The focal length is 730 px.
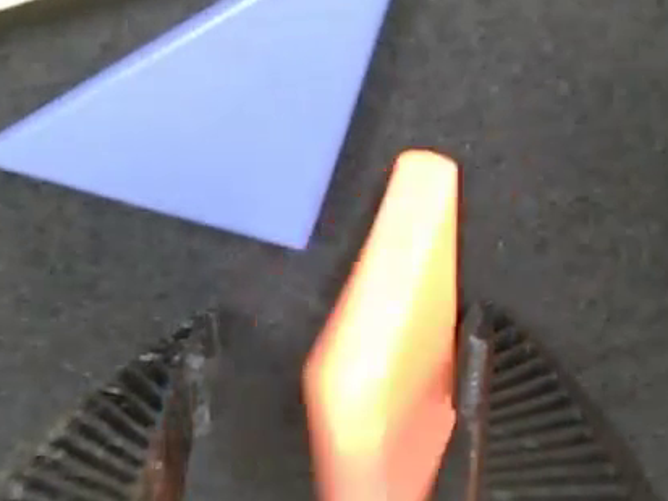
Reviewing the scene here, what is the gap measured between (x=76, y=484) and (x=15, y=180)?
0.047m

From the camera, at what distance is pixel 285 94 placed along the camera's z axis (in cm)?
9.6

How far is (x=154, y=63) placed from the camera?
9.4 centimetres

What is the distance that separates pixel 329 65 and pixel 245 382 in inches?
2.31

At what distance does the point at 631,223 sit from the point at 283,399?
6.3 centimetres

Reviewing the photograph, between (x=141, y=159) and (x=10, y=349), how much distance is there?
0.047m

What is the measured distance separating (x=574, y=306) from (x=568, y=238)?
1.3cm

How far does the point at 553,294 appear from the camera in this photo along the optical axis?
12.1 centimetres

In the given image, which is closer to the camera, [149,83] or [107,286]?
[149,83]

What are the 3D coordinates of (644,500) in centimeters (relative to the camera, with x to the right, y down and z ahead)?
(3.6, 2.9, 8.9)

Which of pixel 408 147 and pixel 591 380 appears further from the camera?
pixel 591 380

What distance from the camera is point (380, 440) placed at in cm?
11.1

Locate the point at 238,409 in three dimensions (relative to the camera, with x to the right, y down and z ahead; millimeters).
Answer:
(-17, 28, 129)

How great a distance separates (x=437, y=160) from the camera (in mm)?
108

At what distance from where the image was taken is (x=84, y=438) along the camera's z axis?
9.4 cm

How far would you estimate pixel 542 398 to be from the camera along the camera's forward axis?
0.339 ft

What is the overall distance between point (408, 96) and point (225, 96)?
26 mm

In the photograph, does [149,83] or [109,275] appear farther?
[109,275]

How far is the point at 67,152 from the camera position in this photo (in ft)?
0.322

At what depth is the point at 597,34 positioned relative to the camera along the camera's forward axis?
0.102 meters

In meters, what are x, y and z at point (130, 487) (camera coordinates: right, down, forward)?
(-0.025, 0.029, 0.089)
